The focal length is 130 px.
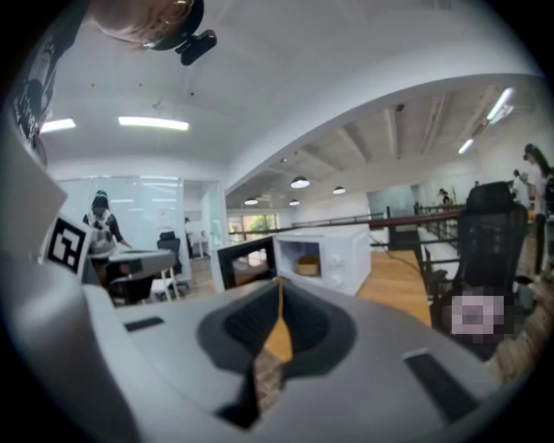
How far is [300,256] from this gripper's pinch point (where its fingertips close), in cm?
77.1

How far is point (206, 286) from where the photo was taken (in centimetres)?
223.4

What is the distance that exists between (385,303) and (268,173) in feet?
19.829

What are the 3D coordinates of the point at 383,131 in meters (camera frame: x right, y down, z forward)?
(3.457, -2.838, 3.232)

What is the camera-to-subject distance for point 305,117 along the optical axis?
146.2 cm

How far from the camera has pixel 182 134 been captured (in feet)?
8.514

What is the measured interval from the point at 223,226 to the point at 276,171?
352.8 cm

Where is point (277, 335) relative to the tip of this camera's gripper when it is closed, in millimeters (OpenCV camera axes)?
(-2, 292, 191)

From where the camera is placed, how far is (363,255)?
0.484 meters

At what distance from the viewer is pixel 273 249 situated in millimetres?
700

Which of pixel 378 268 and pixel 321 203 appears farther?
pixel 321 203

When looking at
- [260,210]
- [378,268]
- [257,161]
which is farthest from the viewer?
[260,210]

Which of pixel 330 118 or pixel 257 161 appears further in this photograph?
pixel 257 161

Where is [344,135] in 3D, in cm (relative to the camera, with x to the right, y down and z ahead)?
(206.7, -258.7, 352.4)

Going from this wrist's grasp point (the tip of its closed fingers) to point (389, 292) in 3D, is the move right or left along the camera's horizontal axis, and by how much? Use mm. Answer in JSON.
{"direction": "right", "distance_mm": 434}

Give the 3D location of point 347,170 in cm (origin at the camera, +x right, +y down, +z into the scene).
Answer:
(348.8, -235.1, 612.5)

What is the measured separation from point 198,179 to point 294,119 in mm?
2676

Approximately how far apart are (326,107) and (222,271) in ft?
6.068

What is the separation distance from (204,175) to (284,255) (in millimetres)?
3305

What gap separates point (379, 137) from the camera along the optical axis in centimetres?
352.9

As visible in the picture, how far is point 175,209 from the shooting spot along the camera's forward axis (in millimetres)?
2516

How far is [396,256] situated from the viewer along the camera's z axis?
2.217 feet

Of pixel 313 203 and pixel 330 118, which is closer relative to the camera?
pixel 330 118

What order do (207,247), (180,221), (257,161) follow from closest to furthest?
(257,161) → (180,221) → (207,247)

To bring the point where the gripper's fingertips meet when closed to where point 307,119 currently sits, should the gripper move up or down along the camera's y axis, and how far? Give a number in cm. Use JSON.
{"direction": "up", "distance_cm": 129.7}

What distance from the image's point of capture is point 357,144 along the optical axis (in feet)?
13.498

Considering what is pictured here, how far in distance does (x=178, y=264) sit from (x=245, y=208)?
4.734 meters
